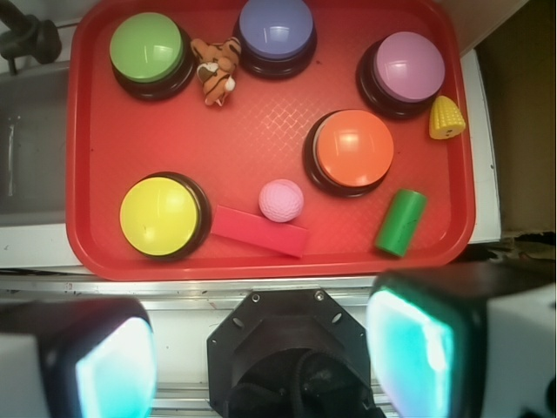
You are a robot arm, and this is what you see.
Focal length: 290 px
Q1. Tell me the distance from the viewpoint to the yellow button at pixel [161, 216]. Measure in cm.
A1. 25.8

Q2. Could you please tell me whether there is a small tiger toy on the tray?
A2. Yes, there is.

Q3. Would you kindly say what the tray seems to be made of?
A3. The tray seems to be made of plastic.

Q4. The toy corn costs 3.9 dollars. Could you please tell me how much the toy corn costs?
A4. The toy corn costs 3.9 dollars.

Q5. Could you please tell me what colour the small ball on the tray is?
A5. The small ball is pink.

